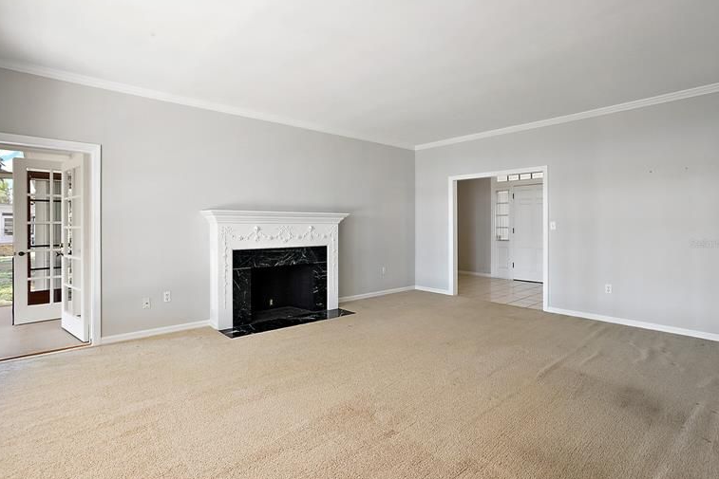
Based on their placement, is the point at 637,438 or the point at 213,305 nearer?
the point at 637,438

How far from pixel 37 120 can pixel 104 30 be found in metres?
1.31

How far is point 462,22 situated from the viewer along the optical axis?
106 inches

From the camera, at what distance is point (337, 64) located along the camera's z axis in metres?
3.41

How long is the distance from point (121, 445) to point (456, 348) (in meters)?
2.77

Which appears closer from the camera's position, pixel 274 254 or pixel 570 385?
pixel 570 385

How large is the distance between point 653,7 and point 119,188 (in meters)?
4.69

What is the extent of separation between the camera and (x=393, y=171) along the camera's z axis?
659 cm

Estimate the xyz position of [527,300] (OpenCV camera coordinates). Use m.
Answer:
(2.72, 0.99, 6.14)

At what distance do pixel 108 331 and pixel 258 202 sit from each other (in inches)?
86.0

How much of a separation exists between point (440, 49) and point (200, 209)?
120 inches

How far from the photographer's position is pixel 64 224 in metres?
4.48

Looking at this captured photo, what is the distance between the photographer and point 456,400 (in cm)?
256

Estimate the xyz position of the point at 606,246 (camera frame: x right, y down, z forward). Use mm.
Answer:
(3059, 84, 4720)

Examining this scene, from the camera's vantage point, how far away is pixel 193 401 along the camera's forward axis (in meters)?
2.53

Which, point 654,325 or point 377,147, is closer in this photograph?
point 654,325

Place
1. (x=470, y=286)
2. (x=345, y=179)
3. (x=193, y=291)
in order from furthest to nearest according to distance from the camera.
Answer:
(x=470, y=286) > (x=345, y=179) > (x=193, y=291)

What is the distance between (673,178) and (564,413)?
336cm

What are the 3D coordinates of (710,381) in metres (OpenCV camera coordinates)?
(2.69, 1.09, 2.92)

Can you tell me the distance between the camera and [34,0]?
2.42m

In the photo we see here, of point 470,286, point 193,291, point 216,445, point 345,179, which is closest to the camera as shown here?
point 216,445

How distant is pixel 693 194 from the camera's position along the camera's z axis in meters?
4.12

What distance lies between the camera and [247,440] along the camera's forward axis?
2.07 m
